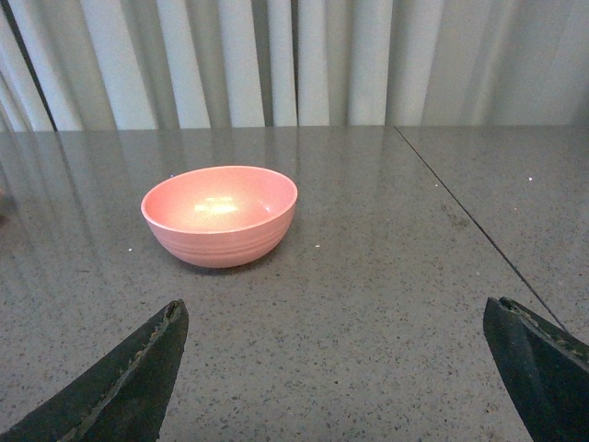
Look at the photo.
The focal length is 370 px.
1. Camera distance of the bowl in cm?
Around 38.8 centimeters.
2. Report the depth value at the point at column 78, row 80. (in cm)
Maybe 70.3 centimeters.
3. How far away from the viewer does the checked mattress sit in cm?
I can't answer that: there isn't a checked mattress in the photo.
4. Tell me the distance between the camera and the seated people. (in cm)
I can't spot any seated people.
